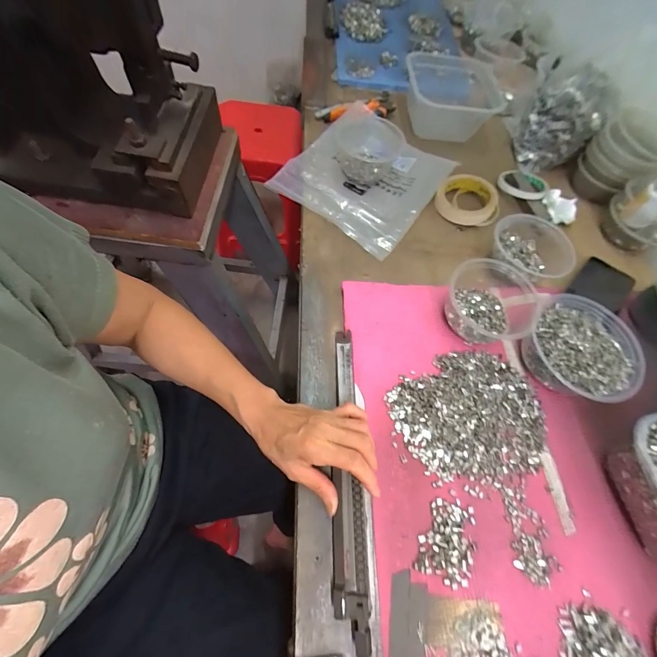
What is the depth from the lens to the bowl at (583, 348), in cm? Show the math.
Edge pixels: (520, 351), (643, 351)
Actual size across the view ≈ 15.7 cm
Size in the image = 643 - 520 = 123 px
Focal length ≈ 320 px
Distance from the camera = focal length · actual size / size in the image = 320 · 15.7 / 123 = 40.8 cm
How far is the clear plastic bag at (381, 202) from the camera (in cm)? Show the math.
Edge pixels: (309, 145), (418, 216)
Actual size across the view ≈ 22.4 cm
Size in the image = √((418 - 309)² + (216 - 145)²) = 130 px
Distance from the camera = focal length · actual size / size in the image = 320 · 22.4 / 130 = 55.1 cm
